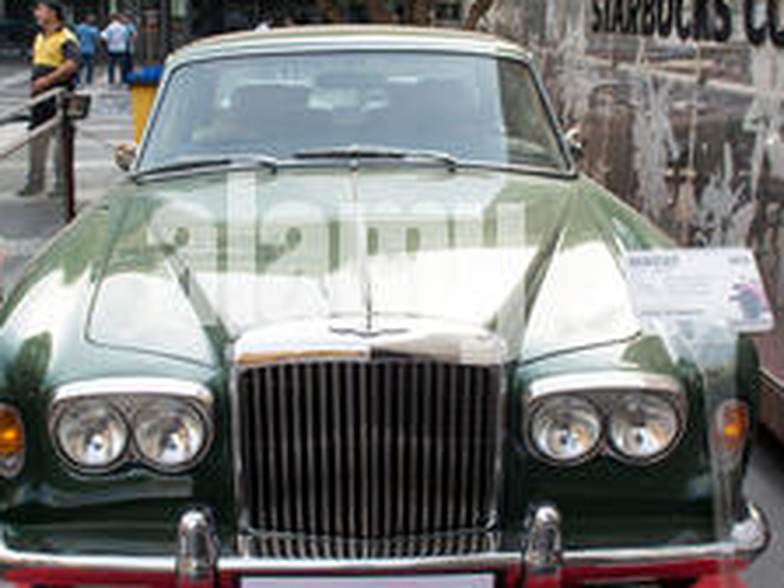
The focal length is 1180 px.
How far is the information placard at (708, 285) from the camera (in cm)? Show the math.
Edge pixels: (629, 295), (768, 296)
Real size ≈ 33.8 cm
Size in pixels = √((768 − 629)² + (296 − 295)²) = 139 px
Distance = focal length × real size ÷ size in pixels = 1180 × 33.8 ÷ 139 = 286.9 cm
